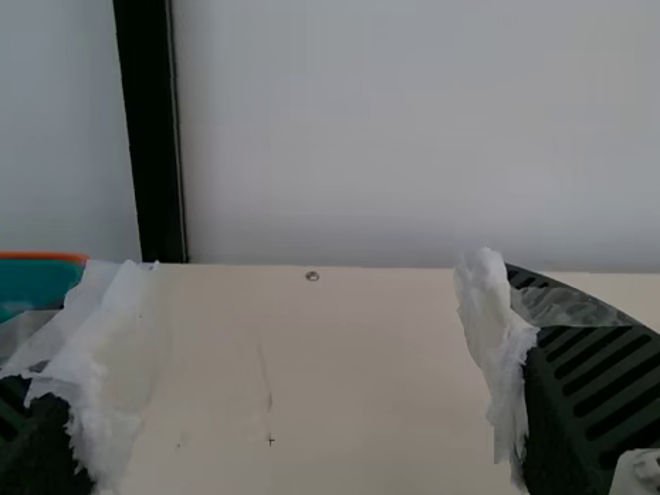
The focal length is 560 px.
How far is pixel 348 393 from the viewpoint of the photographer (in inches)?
16.41

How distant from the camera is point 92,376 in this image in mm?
95

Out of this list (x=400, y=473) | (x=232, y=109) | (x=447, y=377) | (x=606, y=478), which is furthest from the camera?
(x=232, y=109)

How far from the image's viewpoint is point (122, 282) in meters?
0.116

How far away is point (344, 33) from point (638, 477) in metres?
0.499

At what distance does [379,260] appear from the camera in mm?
621

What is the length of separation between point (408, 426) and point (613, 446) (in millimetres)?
340

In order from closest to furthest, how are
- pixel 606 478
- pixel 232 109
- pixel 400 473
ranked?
1. pixel 606 478
2. pixel 400 473
3. pixel 232 109

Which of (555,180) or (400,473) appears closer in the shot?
(400,473)

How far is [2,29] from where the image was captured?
19.00 inches

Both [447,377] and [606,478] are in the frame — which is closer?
[606,478]

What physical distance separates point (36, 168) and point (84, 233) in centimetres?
7.6

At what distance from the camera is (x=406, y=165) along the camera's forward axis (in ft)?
1.886

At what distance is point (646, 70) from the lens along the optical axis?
1.758 ft

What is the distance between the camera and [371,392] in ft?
1.379

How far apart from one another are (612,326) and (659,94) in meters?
0.562

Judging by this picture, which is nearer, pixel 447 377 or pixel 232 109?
pixel 447 377

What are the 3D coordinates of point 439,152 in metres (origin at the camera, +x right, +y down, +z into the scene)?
(0.113, -0.098, 0.571)

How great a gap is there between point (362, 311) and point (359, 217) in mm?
133

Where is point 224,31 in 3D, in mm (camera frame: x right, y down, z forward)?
(-92, -191, 505)

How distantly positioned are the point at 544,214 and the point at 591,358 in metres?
0.558

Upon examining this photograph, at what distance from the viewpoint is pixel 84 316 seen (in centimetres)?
10.6

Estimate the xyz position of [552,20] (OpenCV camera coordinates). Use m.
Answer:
(0.208, -0.212, 0.512)
